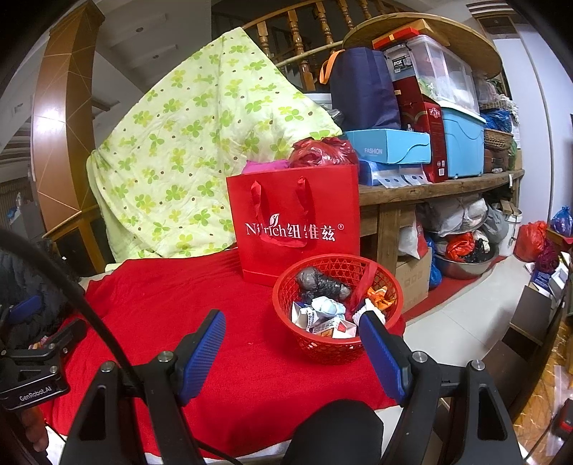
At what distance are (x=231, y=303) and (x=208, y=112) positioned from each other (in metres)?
1.09

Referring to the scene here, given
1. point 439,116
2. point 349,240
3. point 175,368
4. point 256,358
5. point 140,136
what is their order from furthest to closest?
point 140,136, point 439,116, point 349,240, point 256,358, point 175,368

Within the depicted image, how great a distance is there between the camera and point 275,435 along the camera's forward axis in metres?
0.30

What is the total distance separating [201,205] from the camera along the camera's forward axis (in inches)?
45.46

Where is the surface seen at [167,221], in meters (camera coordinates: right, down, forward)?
(-0.690, -0.177, 1.097)

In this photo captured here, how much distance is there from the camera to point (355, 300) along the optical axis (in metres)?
0.41

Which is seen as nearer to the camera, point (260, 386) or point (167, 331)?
point (260, 386)

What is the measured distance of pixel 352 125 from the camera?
2.251 feet

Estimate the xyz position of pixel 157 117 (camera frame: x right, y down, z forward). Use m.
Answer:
(-0.785, -0.804, 0.949)

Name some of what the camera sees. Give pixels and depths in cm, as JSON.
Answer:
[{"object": "red gift bag", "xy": [294, 229], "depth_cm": 54.5}]

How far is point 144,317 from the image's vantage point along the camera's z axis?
0.60 m

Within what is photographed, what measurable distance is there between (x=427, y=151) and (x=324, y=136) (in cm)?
37.3

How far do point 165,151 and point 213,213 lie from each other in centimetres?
49.0

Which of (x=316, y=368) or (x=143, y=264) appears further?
(x=143, y=264)

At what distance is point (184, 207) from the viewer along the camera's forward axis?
1.14m

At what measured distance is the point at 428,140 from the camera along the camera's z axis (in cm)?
58.4

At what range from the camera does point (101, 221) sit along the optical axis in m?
1.01

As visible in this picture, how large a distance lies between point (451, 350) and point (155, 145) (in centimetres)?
186.6
